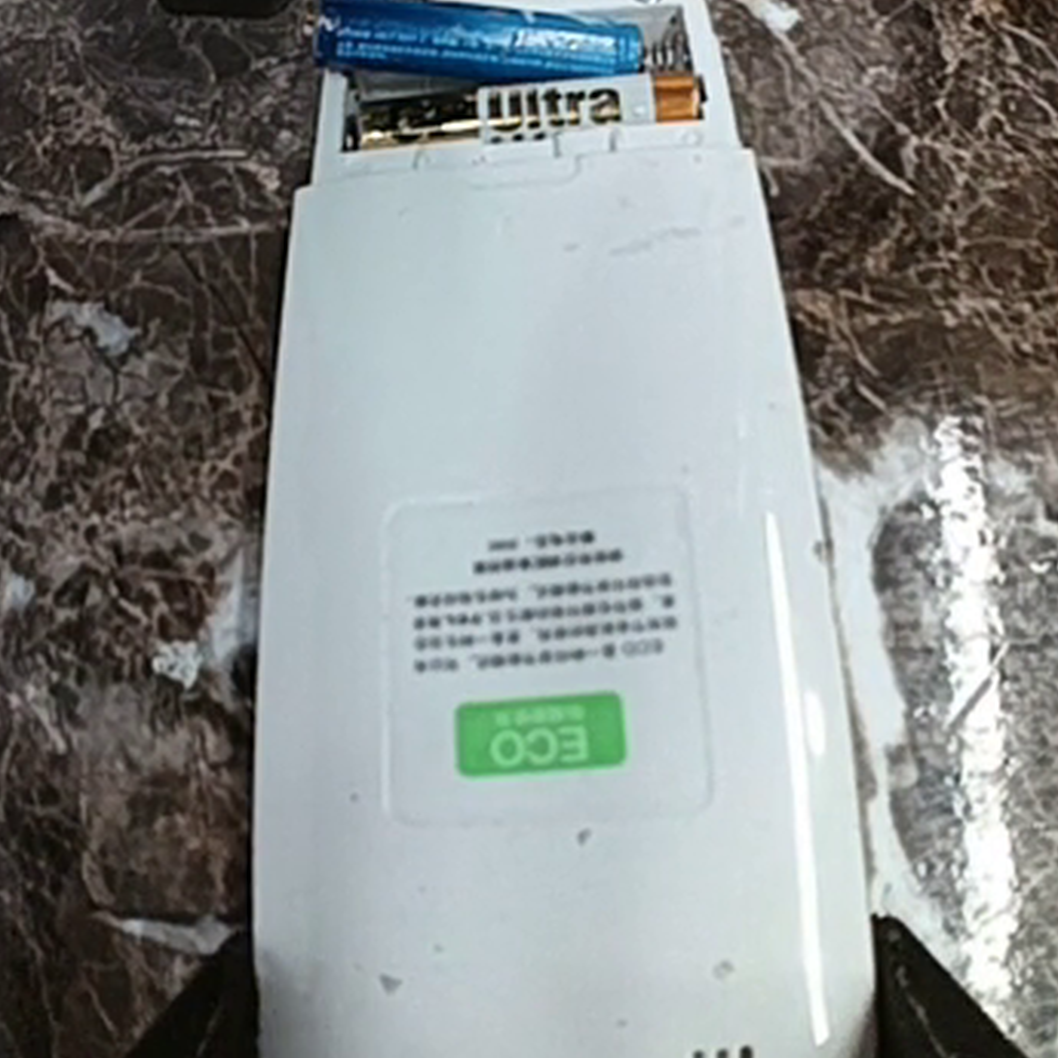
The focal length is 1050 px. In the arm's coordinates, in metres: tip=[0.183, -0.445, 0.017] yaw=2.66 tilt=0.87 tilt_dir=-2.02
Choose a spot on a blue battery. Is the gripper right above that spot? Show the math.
Blue battery: at (375, 35)
Where the gripper would land: (570, 981)
Error right in the image ≈ -0.022 m
Error up in the image ≈ 0.108 m
Image right, in the arm's axes = (cos(yaw), sin(yaw)) = (cos(2.66), sin(2.66)) = (-0.886, 0.463)
Image up, in the arm's axes = (-sin(yaw), cos(yaw)) = (-0.463, -0.886)
Move = error right × image right + error up × image up = -0.022 × (-0.886, 0.463) + 0.108 × (-0.463, -0.886) = (-0.031, -0.106) m
Goal = tip + move = (0.183, -0.445) + (-0.031, -0.106) = (0.152, -0.551) m
Distance to move = √((-0.031)² + (-0.106)²) = 0.110 m
Lined up (within 0.02 m)? 0.110 ≥ 0.02, so no
